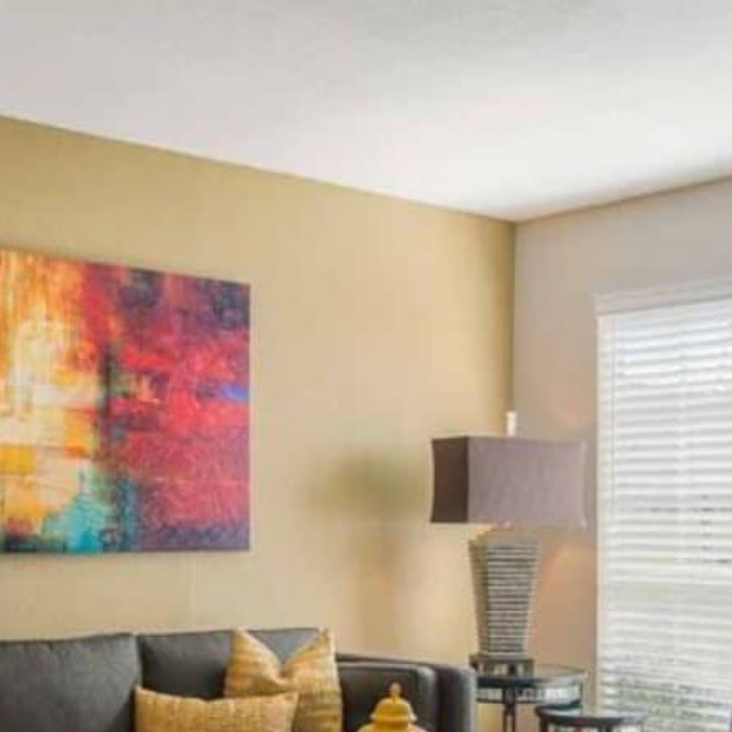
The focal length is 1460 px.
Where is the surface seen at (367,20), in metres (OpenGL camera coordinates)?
(0.00, 0.86, -3.83)

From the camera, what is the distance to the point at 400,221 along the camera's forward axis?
5795 mm

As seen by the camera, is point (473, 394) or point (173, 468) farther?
point (473, 394)

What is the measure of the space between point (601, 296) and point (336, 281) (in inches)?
42.3

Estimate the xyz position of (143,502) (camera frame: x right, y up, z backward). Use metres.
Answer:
(-0.74, -0.45, -4.81)

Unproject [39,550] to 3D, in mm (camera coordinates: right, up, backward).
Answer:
(-1032, -579, -4528)

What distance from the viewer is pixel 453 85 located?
436 cm

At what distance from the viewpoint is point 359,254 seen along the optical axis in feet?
18.5

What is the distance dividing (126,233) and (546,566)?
7.35 ft

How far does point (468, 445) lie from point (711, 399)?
93cm

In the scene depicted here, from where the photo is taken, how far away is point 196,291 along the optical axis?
5.04 metres

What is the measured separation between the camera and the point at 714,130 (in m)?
4.86

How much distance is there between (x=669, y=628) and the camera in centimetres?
552

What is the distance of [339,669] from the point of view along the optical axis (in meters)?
4.68

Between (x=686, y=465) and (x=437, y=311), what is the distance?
3.72 feet

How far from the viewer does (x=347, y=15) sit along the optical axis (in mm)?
3784

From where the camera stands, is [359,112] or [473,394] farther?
[473,394]

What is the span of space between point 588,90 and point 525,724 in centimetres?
262

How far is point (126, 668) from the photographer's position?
14.5ft

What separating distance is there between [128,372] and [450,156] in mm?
1338

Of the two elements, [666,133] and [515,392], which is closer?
[666,133]
